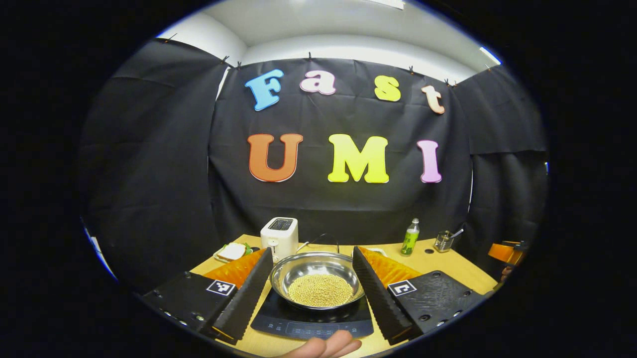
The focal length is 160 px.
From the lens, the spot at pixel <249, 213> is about 81.4 centimetres away.
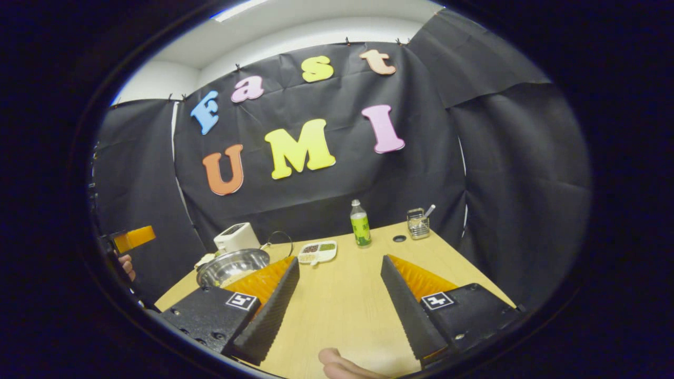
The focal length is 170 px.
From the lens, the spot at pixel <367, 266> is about 50.1 centimetres away.
